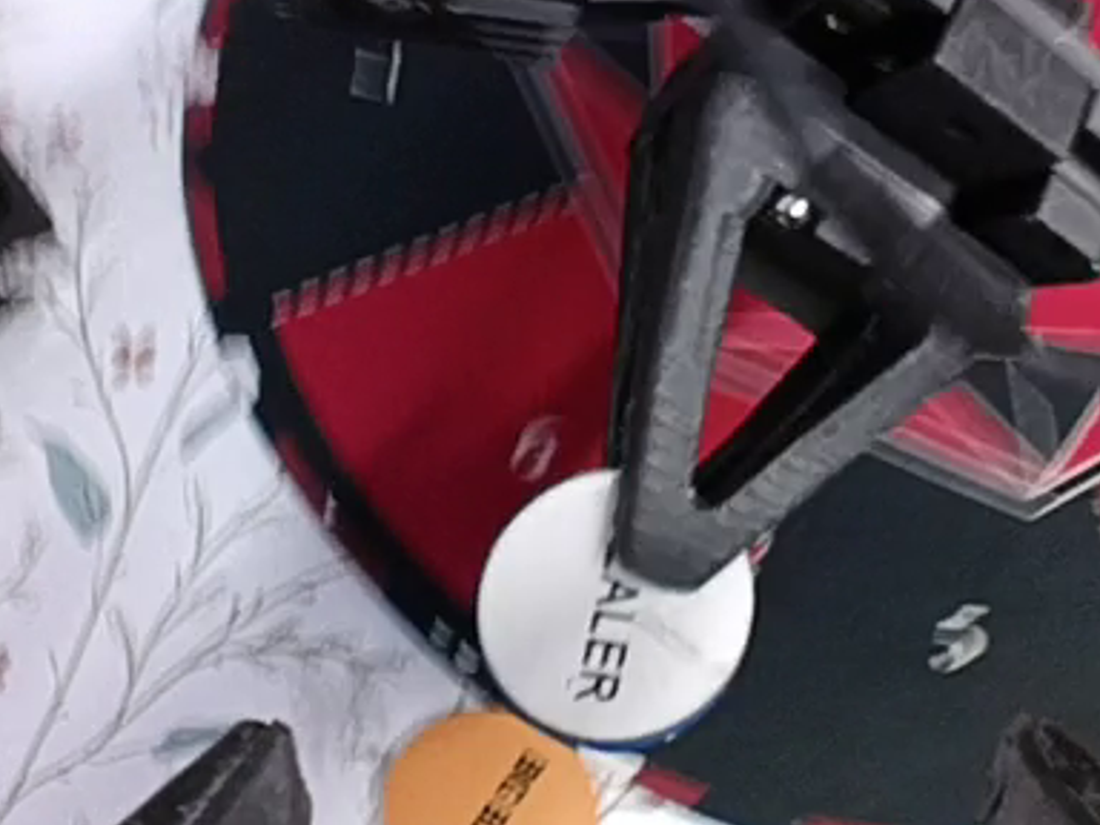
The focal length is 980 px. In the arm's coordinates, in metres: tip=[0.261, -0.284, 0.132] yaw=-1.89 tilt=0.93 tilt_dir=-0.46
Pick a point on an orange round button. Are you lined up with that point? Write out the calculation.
Orange round button: at (491, 800)
Spot straight below the gripper: (551, 762)
Error right in the image ≈ -0.013 m
Error up in the image ≈ -0.009 m
Image right, in the arm's axes = (cos(yaw), sin(yaw)) = (cos(-1.89), sin(-1.89)) = (-0.314, -0.949)
Image up, in the arm's axes = (-sin(yaw), cos(yaw)) = (0.949, -0.314)
Move = error right · image right + error up · image up = -0.013 · (-0.314, -0.949) + (-0.009) · (0.949, -0.314) = (-0.004, 0.015) m
Goal = tip + move = (0.261, -0.284) + (-0.004, 0.015) = (0.257, -0.269) m
Distance to move = √((-0.004)² + 0.015²) = 0.016 m
Lined up (within 0.02 m)? 0.016 < 0.02, so yes
